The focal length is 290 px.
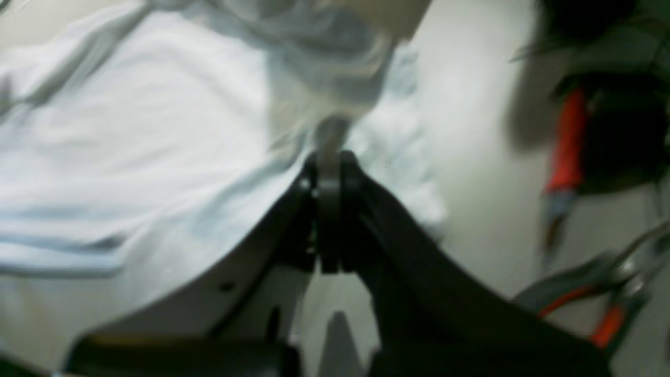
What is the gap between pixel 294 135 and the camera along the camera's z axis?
27.9cm

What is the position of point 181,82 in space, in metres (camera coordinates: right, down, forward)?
(-0.175, -0.121, 0.324)

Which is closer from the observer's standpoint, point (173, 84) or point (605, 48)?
point (605, 48)

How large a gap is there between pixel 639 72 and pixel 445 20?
153 mm

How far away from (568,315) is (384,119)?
0.202m

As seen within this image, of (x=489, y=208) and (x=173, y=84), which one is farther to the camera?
(x=173, y=84)

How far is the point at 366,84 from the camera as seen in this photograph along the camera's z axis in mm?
271

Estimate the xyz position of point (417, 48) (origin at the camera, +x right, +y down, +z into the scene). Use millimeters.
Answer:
(76, -129, 265)

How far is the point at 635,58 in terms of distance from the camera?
0.697ft

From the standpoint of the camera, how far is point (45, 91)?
38.2 cm

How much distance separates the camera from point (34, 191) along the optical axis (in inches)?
14.00

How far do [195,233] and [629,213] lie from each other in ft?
1.185

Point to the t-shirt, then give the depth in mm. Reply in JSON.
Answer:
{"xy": [130, 130], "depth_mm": 332}

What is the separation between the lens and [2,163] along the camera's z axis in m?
0.385

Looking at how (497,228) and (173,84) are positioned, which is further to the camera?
(173,84)

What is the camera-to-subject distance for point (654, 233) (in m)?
0.196

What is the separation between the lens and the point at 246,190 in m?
0.282

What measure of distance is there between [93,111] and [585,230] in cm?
52.1
